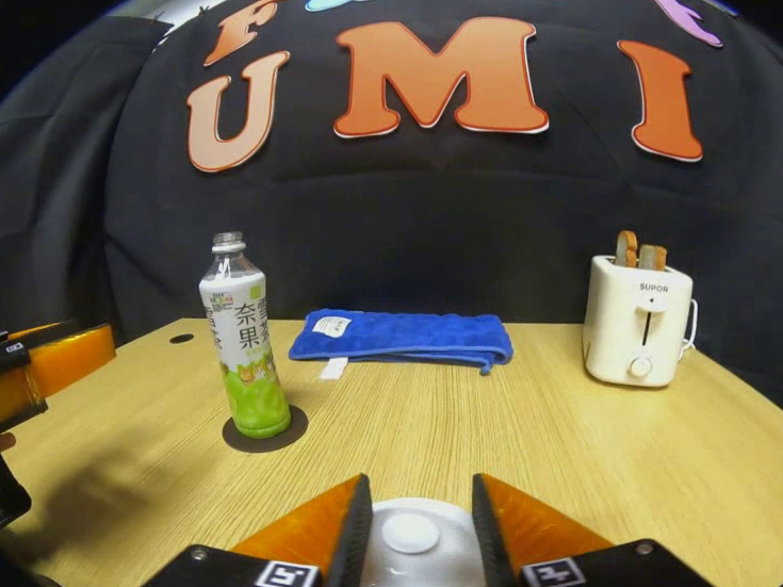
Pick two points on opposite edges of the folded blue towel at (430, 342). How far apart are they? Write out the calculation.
Real size ~ 34.2 cm
Edge pixels: (297, 338), (512, 345)
Size in pixels = sqrt((512 - 297)**2 + (345 - 338)**2) = 215 px
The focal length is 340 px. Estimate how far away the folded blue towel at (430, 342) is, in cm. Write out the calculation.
Depth = focal length * real size / size in pixels = 340 * 34.2 / 215 = 54.1 cm
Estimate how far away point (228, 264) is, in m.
0.238
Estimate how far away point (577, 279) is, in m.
0.578
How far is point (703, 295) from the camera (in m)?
0.521
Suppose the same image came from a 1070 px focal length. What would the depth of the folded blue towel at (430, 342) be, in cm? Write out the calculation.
Depth = focal length * real size / size in pixels = 1070 * 34.2 / 215 = 170.2 cm
